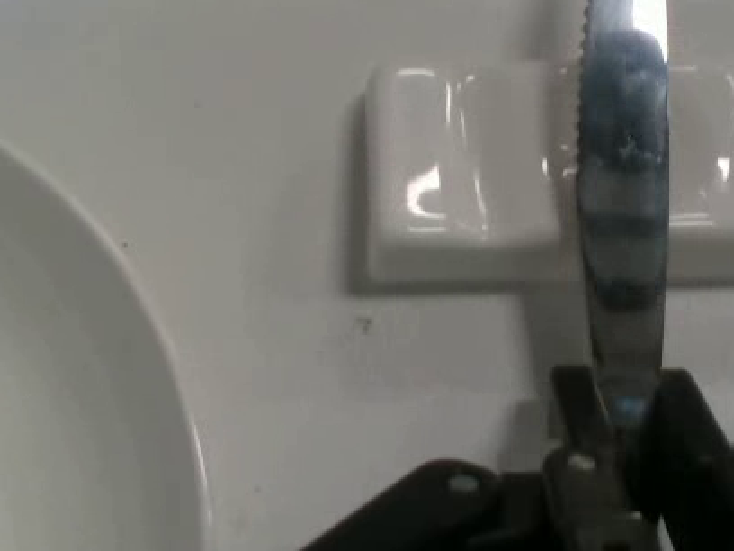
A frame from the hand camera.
Question: Which one is closer to the lens, the surface at 108,368 or the surface at 304,72, in this image?
Answer: the surface at 108,368

Question: Is the surface at 391,60 less than 200 millimetres away from where the picture was taken?
Answer: no

Question: Could you check if the surface at 236,533 is closer to the camera than 100 millimetres?
Answer: no

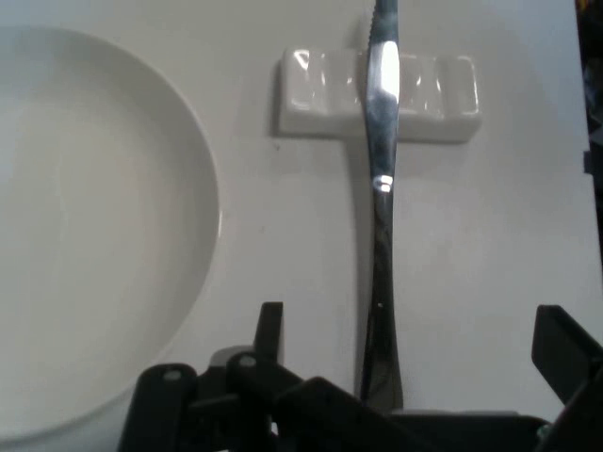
Question: Is the surface at 312,265 less than 700 millimetres away from where the picture was taken?
Answer: yes

Question: Could you check if the surface at 494,252 is closer to the camera than 700 millimetres?
Answer: yes

